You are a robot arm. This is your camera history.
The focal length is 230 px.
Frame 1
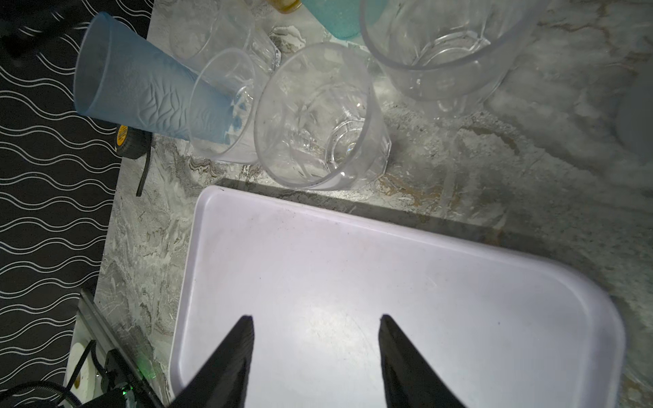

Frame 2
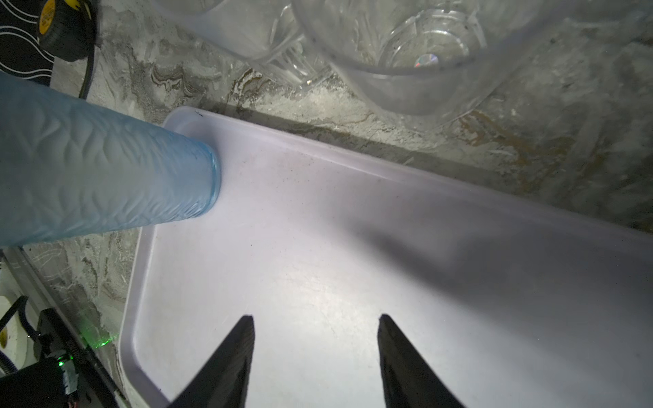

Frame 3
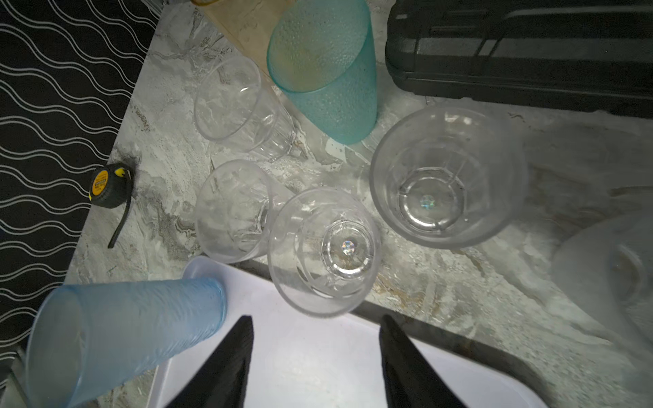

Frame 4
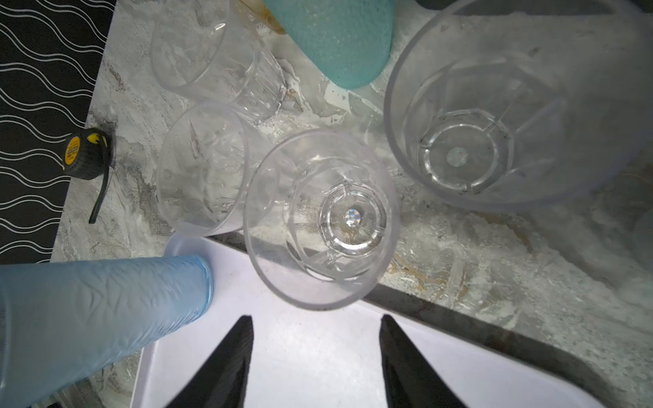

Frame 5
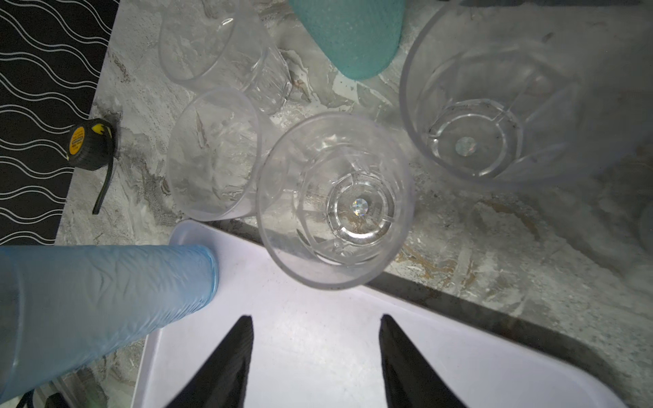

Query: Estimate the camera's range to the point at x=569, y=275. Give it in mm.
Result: 140 millimeters
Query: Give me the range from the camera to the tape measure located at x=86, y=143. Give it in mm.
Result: 327 millimeters
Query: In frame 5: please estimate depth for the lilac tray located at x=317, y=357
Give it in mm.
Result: 195 millimeters
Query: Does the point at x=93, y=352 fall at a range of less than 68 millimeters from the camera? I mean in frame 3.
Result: nope
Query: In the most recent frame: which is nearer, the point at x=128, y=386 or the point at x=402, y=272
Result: the point at x=402, y=272
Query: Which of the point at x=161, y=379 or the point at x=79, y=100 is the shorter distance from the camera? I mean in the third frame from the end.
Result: the point at x=161, y=379
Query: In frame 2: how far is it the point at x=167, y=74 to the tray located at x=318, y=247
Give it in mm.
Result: 221 millimeters
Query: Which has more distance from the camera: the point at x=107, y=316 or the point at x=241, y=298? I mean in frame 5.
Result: the point at x=241, y=298
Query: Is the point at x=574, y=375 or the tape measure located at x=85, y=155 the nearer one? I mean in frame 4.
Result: the point at x=574, y=375
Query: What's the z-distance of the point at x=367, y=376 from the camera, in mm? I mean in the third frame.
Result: 209 millimeters
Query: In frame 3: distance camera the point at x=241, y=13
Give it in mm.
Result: 202 millimeters
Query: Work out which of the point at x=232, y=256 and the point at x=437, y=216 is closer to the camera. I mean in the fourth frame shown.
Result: the point at x=437, y=216
